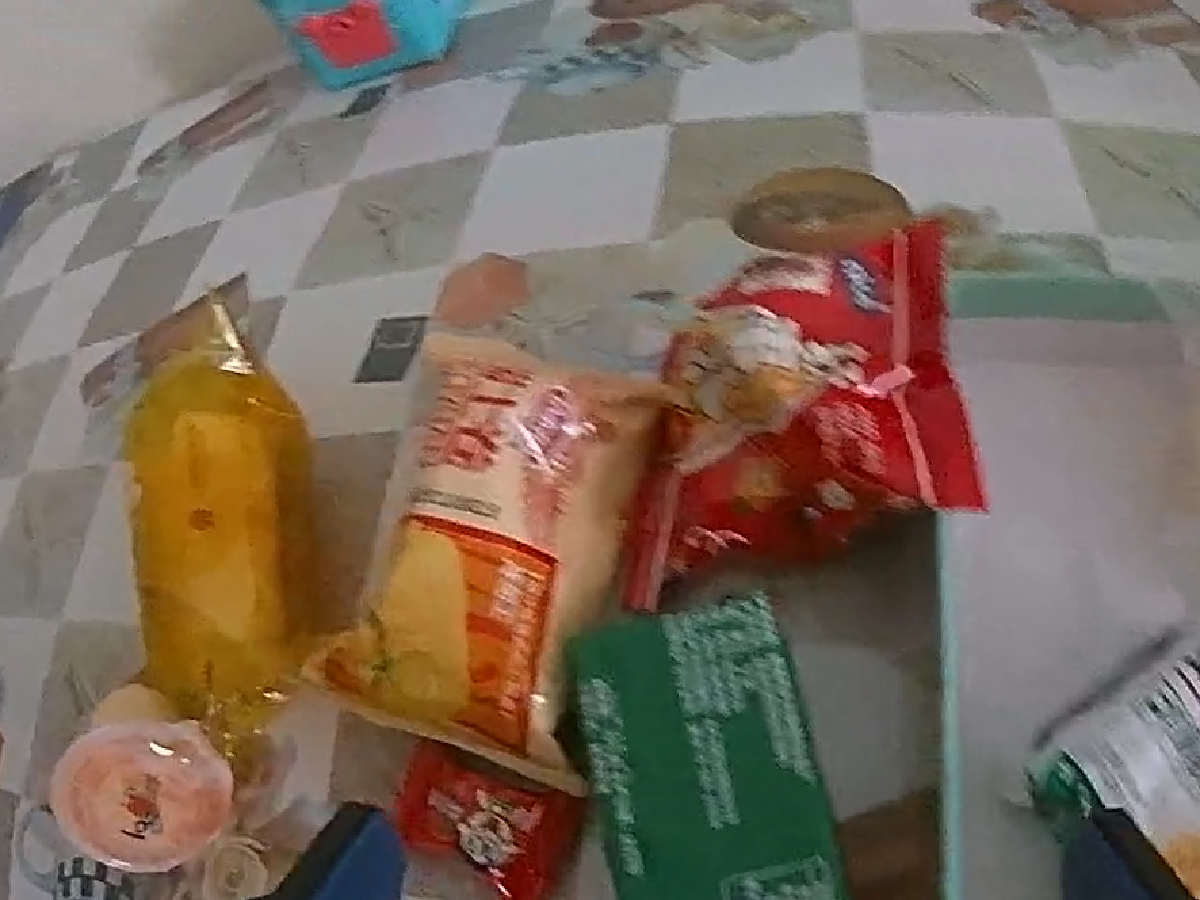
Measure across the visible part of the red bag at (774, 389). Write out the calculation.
Real size ≈ 6.0 cm
Edges: (741, 272), (823, 556)
Apparent size = √((823 − 741)² + (556 − 272)²) = 296 px
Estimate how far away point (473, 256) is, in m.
0.242
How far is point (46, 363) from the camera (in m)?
0.274
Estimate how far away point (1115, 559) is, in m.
0.170
